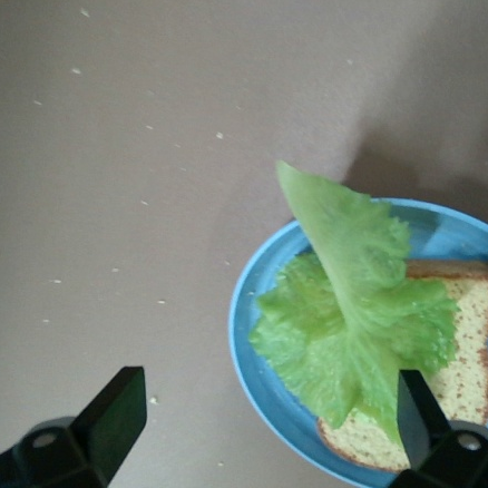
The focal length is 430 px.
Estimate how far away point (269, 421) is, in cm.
27.9
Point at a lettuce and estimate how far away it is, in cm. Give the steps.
Position in the image: (344, 321)
Edge pixels: (271, 290), (453, 320)
Apparent size = √((453 − 271)² + (320 − 290)²) = 184 px
Actual size ≈ 9.2 cm
Distance from the camera = focal length × actual size ÷ apparent size = 430 × 9.2 ÷ 184 = 21.5 cm
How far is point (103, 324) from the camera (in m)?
0.338
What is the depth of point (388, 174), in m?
0.232
